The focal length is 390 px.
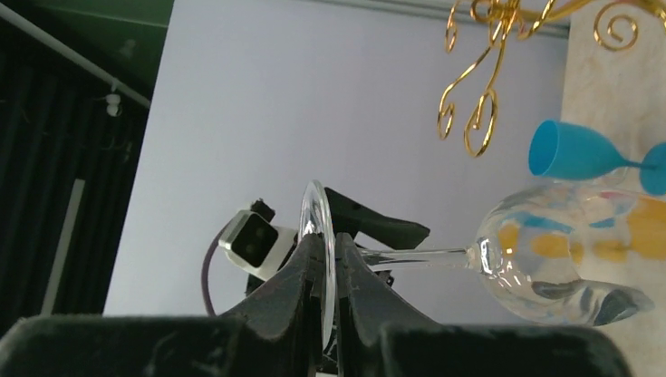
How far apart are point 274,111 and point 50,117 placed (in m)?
1.78

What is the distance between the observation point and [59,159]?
2116 mm

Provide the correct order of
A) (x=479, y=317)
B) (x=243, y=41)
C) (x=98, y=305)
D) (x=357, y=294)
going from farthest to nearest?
(x=98, y=305)
(x=243, y=41)
(x=479, y=317)
(x=357, y=294)

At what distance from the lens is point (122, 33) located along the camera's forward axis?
181.6 centimetres

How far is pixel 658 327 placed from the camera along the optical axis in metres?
0.49

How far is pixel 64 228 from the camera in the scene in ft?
7.27

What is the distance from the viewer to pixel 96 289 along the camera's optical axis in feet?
8.34

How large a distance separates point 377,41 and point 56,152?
194.6cm

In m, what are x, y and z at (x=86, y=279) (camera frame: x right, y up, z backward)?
(-1.541, -0.569, -2.463)

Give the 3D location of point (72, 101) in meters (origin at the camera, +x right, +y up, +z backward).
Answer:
(-1.411, 0.468, -2.113)

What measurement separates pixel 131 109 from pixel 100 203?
644 millimetres

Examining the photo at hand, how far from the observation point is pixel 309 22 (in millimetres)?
926

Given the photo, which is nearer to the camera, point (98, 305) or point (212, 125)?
point (212, 125)

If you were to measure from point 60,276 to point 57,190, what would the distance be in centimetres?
50.0

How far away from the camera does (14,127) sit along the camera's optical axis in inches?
70.64

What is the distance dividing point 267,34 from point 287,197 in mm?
390

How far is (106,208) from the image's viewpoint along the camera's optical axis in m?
2.52

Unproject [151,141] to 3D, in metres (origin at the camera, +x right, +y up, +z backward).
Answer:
(-0.423, 0.109, -0.916)

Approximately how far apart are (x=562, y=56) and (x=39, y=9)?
204.1cm

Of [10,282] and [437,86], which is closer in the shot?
[437,86]

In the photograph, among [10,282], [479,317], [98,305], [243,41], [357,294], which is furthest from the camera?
[98,305]

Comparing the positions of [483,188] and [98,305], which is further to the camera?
[98,305]

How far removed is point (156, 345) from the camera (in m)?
0.03
